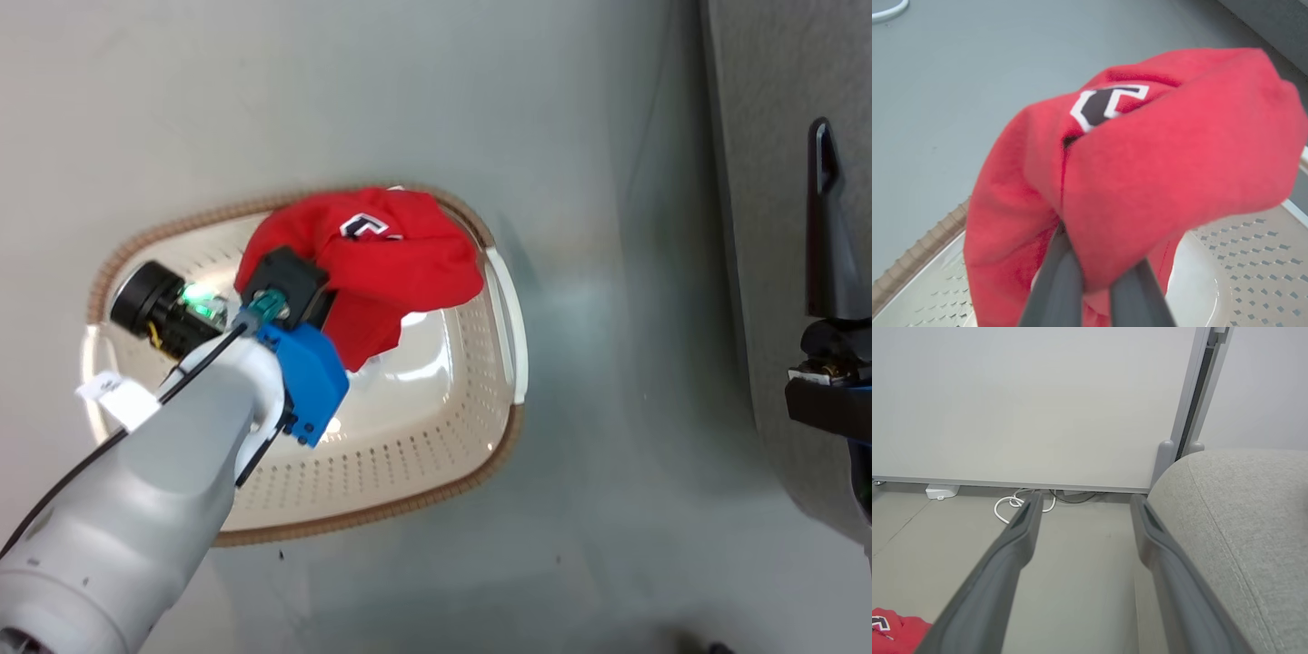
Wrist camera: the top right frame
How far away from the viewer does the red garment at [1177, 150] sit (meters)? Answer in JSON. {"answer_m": 0.065}
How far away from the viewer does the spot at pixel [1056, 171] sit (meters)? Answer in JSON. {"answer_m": 0.073}
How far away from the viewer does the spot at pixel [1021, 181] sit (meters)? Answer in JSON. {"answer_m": 0.088}
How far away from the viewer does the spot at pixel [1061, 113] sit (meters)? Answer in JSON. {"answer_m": 0.079}
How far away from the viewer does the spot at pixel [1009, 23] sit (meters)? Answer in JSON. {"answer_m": 0.391}
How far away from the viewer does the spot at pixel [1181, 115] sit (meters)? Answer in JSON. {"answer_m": 0.069}
